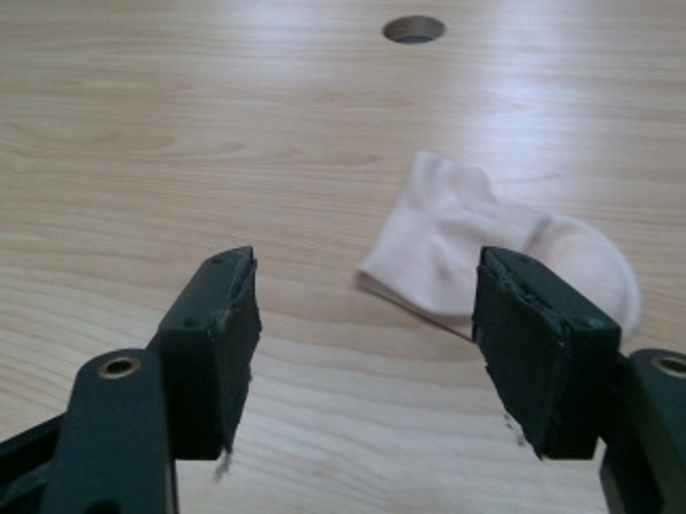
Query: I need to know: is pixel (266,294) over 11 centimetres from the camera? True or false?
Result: True.
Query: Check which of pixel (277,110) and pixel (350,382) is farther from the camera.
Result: Pixel (277,110).
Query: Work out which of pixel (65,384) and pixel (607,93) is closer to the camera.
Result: Pixel (65,384).
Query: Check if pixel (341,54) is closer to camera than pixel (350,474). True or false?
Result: False.
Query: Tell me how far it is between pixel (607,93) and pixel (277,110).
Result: 21.1 centimetres.
